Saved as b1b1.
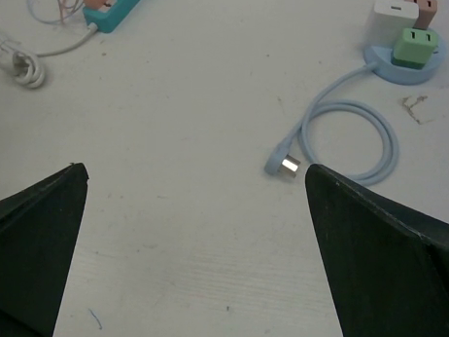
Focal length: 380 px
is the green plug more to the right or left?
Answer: right
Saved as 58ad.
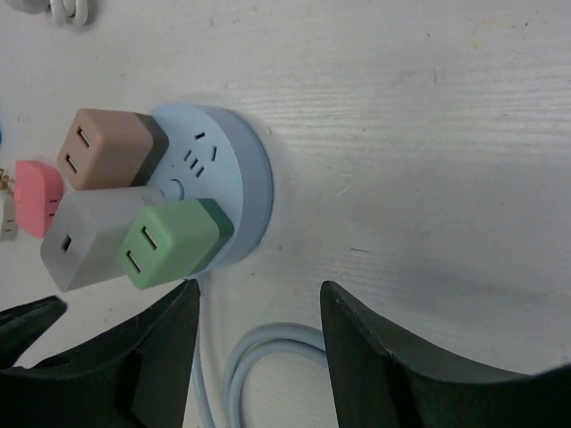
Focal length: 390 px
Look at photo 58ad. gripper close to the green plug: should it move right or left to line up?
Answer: left
